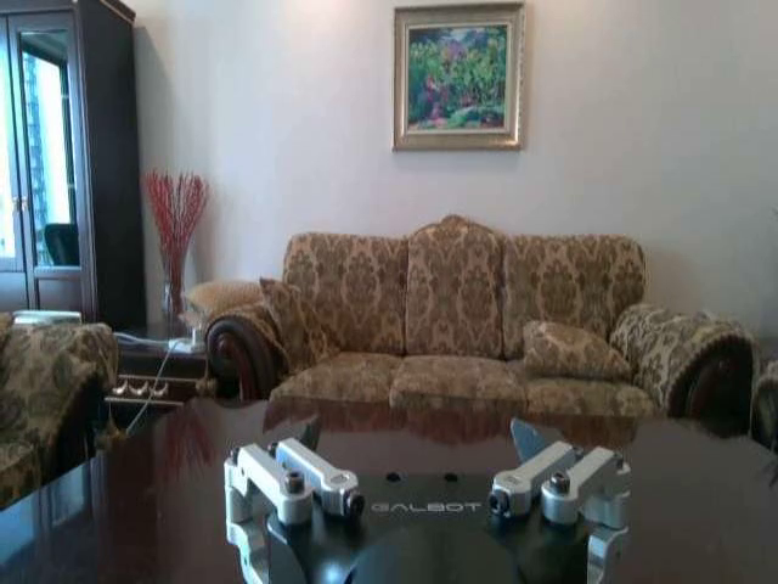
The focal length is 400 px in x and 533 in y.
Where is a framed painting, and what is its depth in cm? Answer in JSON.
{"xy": [457, 76], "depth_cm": 251.0}
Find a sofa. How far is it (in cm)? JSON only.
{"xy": [461, 316], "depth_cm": 224.7}
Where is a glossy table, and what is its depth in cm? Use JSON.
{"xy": [123, 488], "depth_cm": 85.4}
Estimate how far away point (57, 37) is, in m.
2.37
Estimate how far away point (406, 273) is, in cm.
235.3
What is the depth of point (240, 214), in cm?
276.9
